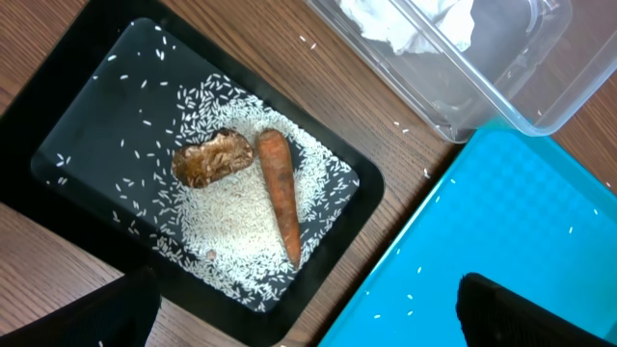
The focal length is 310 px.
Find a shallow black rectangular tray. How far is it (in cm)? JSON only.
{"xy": [41, 102], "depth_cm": 23.6}
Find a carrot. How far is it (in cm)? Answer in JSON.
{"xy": [273, 147], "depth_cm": 26.1}
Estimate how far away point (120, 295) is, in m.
0.08
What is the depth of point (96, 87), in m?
0.26
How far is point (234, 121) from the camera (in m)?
0.28
